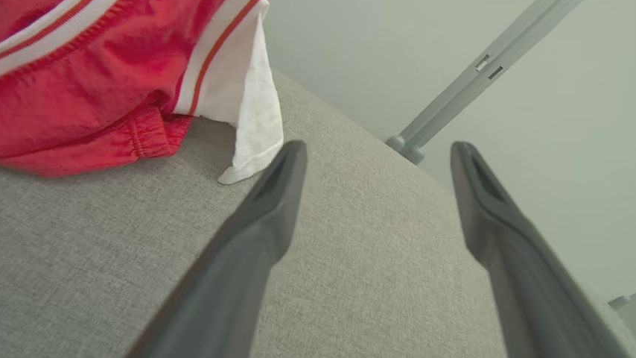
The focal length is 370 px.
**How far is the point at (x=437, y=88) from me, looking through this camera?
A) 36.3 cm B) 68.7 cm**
B) 68.7 cm

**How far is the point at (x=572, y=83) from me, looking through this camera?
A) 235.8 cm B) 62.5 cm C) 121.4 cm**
B) 62.5 cm

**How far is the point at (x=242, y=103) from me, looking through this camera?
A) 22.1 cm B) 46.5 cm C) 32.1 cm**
A) 22.1 cm

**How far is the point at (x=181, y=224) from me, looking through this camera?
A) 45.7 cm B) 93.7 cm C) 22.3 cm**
C) 22.3 cm

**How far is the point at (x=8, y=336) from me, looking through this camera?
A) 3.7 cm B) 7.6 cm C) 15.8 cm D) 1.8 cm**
C) 15.8 cm

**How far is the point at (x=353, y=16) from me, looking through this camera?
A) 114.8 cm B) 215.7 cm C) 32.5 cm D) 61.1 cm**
D) 61.1 cm

